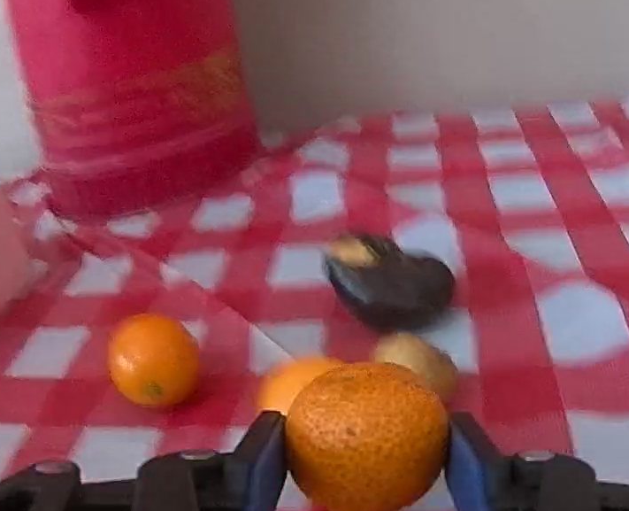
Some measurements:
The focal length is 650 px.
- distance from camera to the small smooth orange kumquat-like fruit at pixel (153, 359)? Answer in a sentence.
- The small smooth orange kumquat-like fruit at pixel (153, 359) has a depth from the camera of 21.6 cm.
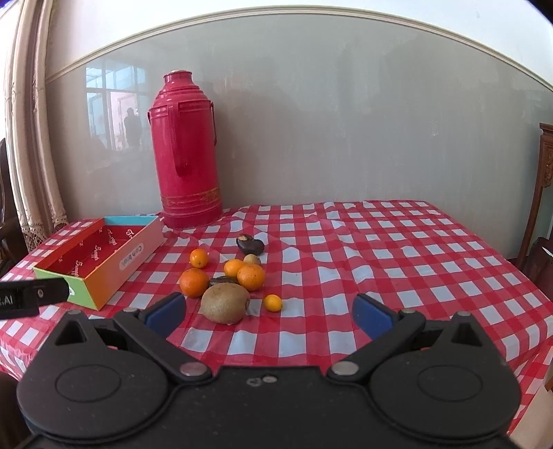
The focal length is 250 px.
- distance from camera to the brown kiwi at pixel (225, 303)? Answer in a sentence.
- The brown kiwi at pixel (225, 303) has a depth from the camera of 28.1 cm.
